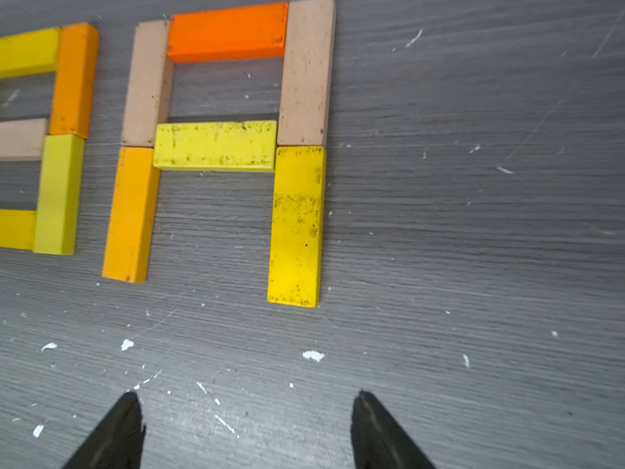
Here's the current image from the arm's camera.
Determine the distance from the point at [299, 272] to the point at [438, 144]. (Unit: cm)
10.6cm
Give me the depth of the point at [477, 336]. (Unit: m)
0.207m
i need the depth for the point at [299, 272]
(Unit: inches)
8.4in
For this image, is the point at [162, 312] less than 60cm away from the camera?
yes
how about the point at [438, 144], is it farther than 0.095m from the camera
yes
